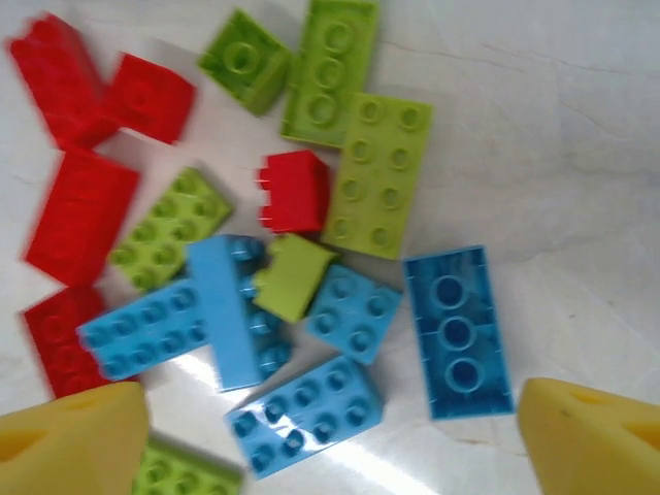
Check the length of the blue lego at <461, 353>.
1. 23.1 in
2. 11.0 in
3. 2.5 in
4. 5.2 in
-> 3
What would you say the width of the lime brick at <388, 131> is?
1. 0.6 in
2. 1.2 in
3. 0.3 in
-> 2
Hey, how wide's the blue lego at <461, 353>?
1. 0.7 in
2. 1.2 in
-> 2
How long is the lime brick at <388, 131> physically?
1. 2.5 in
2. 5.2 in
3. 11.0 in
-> 1
